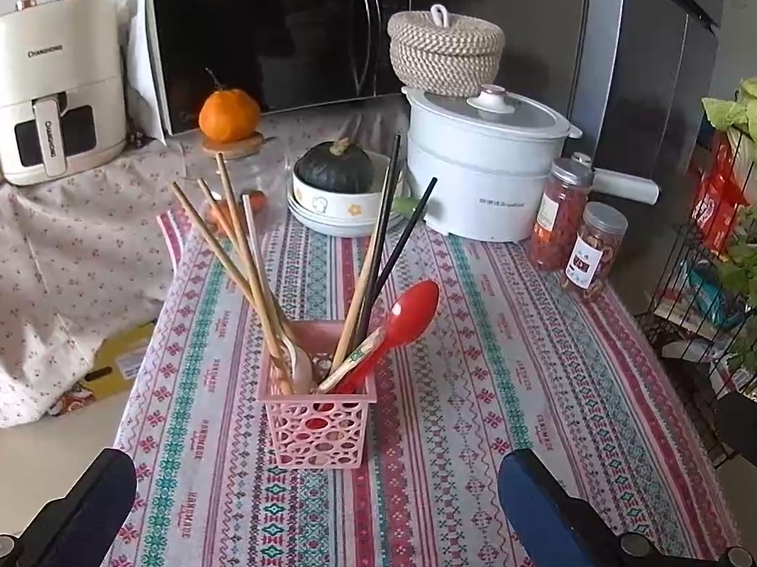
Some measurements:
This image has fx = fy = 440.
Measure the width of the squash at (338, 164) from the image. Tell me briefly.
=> Around 101 mm across.
